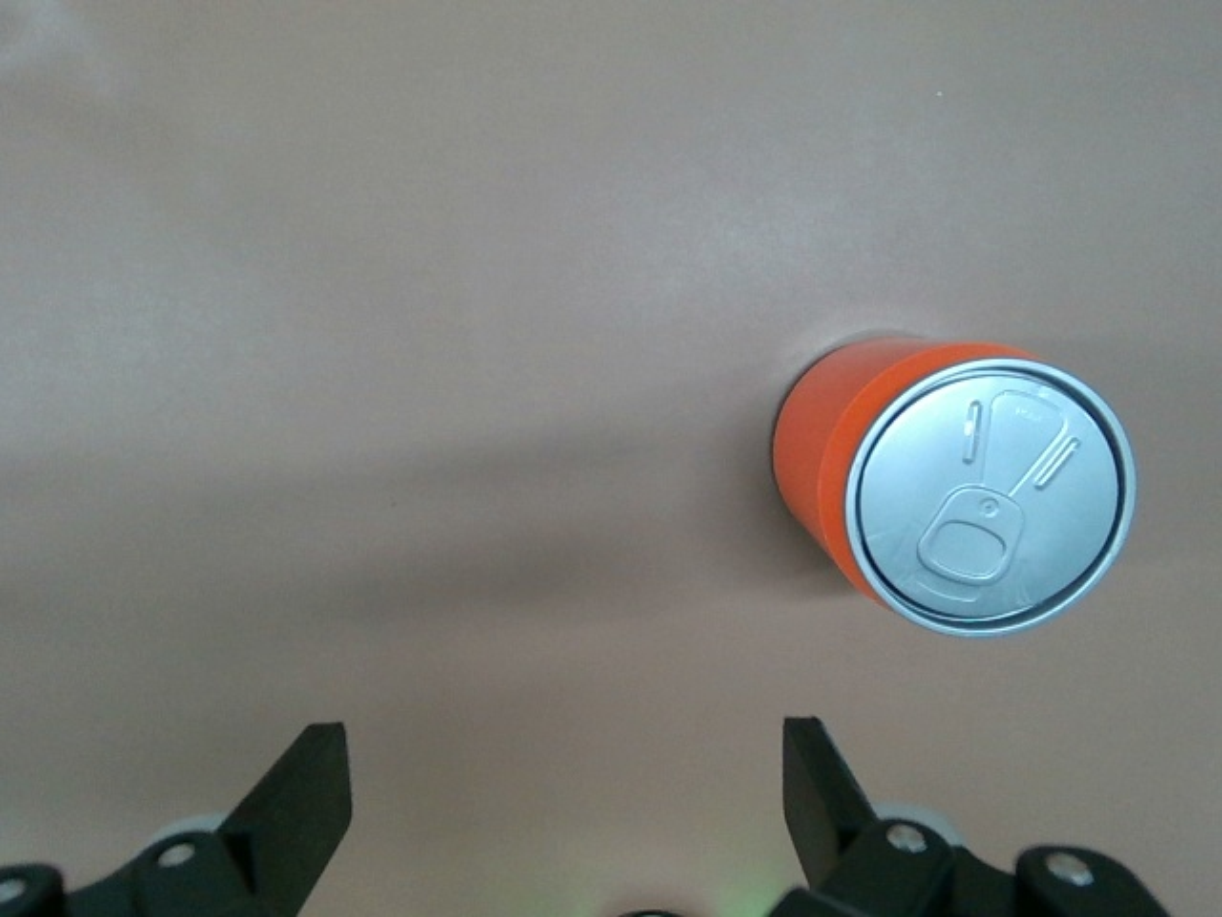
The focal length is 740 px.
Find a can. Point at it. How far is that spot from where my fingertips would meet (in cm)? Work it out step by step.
Where the fingertips would meet: pixel (567, 730), depth ≈ 16.4 cm
Can: pixel (961, 472), depth ≈ 42.5 cm
Ahead = object depth − fingertip depth = 42.5 − 16.4 = 26.1 cm
Right of the fingertips ≈ 21.0 cm
Down from the fingertips ≈ -5.3 cm
Distance = √(ahead² + right² + down²) = √(26.1² + 21.0² + (-5.3)²) = 33.9 cm
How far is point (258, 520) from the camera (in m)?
0.660
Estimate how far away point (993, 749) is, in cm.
66.7
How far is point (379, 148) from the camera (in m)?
0.593
